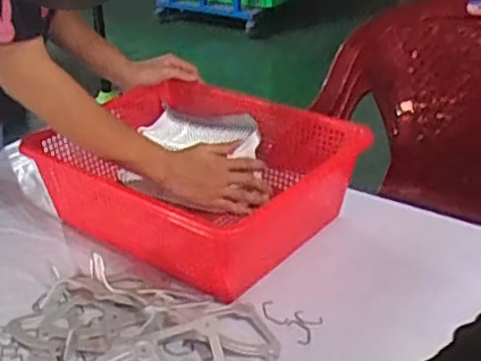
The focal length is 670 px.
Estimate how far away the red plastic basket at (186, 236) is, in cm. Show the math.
Edges: (30, 134), (285, 259)
Actual size ≈ 39.0 cm
Size in pixels = √((285 − 30)² + (259 − 134)²) = 284 px
Distance = focal length × actual size / size in pixels = 670 × 39.0 / 284 = 92.0 cm
